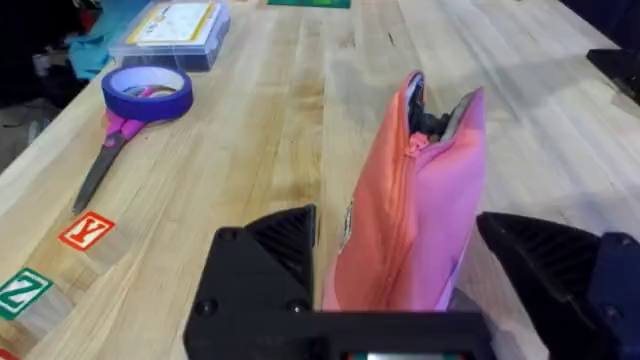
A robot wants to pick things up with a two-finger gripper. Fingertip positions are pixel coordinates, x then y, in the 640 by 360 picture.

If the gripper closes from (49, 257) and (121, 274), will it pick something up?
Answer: Yes

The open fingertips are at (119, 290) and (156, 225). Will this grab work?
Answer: No

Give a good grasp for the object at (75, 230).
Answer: [[63, 252], [136, 246]]

